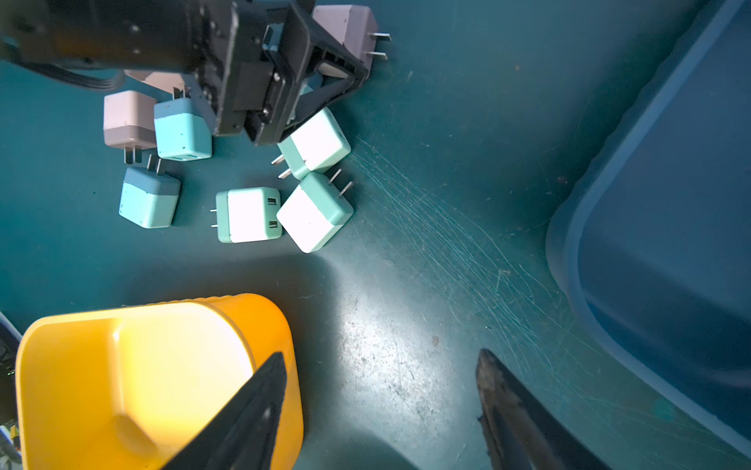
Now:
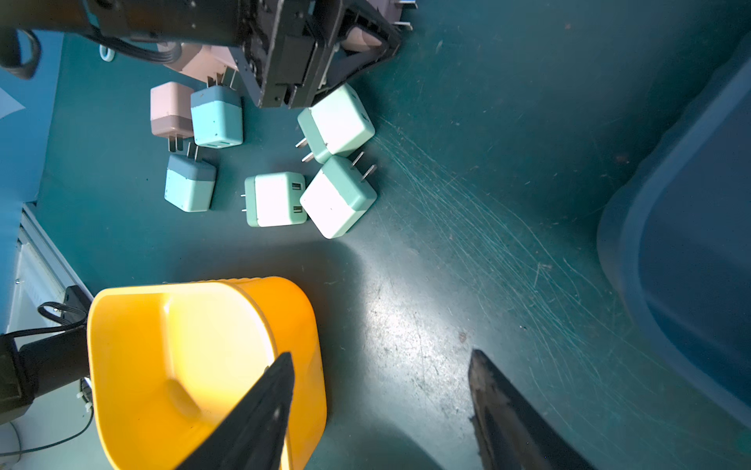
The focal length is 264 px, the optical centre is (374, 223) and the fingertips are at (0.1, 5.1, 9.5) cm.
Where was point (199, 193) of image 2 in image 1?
[161, 208]
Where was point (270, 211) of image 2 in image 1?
[245, 227]
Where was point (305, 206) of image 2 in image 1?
[281, 221]
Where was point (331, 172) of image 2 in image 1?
[309, 188]
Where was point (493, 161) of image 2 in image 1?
[459, 179]
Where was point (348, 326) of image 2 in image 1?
[325, 339]
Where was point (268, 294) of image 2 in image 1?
[244, 311]
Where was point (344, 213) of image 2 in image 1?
[323, 228]
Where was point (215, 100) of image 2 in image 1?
[183, 113]
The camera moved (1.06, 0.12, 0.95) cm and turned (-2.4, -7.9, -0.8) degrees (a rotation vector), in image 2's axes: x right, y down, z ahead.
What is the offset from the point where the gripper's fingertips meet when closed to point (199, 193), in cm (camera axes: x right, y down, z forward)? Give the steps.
In image 1: (161, 208)
Lens distortion: small
Corrected for the turn = (161, 208) rotated by (2.4, 7.9, 0.8) degrees = (215, 196)
Shift in x = 215 - 199 = 16 px
Pixels from centre = 215 - 374 = -159 px
Depth = (focal length * move right - pixels from centre * move ahead) / shift = (264 * 1.06 - (-159) * 0.95) / 16 = (279.84 - (-151.05)) / 16 = 430.89 / 16 = 26.9 cm
Right of the camera: about -17.9 cm
Down from the camera: about -2.9 cm
Offset = (right, down, depth) - fingertips = (-17.9, -2.9, 26.9) - (0.1, 5.1, 9.5) = (-18.0, -8.0, 17.4) cm
Is that point where the fingertips would close? no
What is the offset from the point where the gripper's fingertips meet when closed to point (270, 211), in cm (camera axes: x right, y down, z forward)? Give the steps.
In image 1: (245, 227)
Lens distortion: small
Corrected for the turn = (245, 227) rotated by (2.4, 7.9, 0.8) degrees = (287, 215)
Shift in x = 287 - 270 = 17 px
Pixels from centre = 287 - 374 = -87 px
Depth = (focal length * move right - pixels from centre * move ahead) / shift = (264 * 1.06 - (-87) * 0.95) / 17 = (279.84 - (-82.65)) / 17 = 362.49 / 17 = 21.3 cm
Right of the camera = (x - centre x) * depth / focal length = (270 - 374) * 21.3 / 264 = -8.4 cm
Down from the camera = (y - centre y) * depth / focal length = (211 - 223) * 21.3 / 264 = -1.0 cm
Offset = (right, down, depth) - fingertips = (-8.4, -1.0, 21.3) - (0.1, 5.1, 9.5) = (-8.5, -6.1, 11.8) cm
Is that point where the fingertips would close? no
